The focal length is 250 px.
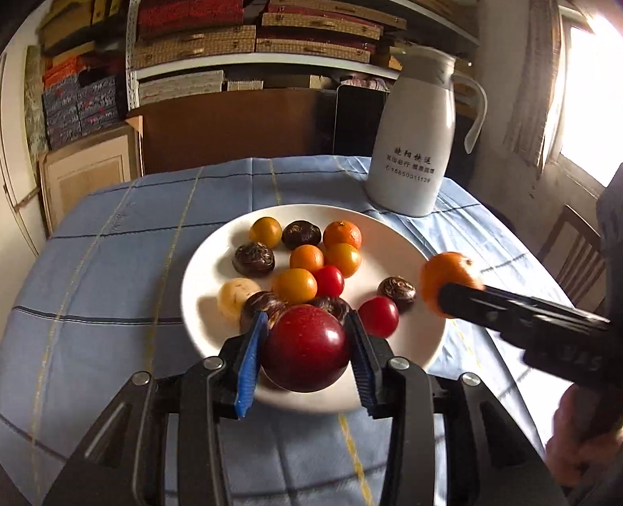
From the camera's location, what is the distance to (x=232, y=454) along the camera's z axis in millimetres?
126

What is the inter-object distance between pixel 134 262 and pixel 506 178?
1.699m

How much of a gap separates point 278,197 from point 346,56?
37.42 inches

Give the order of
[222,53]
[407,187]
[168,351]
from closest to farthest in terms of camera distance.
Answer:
1. [168,351]
2. [407,187]
3. [222,53]

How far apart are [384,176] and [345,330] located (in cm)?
34.4

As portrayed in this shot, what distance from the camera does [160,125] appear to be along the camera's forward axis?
2.661 feet

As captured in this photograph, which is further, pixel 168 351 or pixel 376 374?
pixel 168 351

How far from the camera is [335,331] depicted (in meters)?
0.105

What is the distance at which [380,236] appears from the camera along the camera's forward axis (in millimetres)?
303

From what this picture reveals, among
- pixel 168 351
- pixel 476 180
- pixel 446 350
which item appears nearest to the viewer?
pixel 168 351

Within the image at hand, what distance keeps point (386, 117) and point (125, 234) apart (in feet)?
1.498

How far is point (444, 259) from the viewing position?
138 millimetres

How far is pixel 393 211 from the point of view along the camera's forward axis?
1.339 feet

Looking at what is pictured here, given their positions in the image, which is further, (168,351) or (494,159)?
(494,159)

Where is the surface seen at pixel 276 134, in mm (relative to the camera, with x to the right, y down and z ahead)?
(-155, -533, 1010)

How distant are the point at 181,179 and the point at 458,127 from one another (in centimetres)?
138.9

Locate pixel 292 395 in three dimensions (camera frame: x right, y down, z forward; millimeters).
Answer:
(-12, 95, 144)

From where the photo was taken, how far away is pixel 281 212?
1.027ft

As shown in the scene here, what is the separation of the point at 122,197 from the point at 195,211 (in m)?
0.200

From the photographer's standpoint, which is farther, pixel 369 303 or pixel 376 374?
pixel 369 303

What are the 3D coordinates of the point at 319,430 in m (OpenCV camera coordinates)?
(0.007, 0.133, 0.149)

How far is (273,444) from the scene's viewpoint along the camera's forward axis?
13.7 cm

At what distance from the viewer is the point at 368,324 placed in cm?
19.1
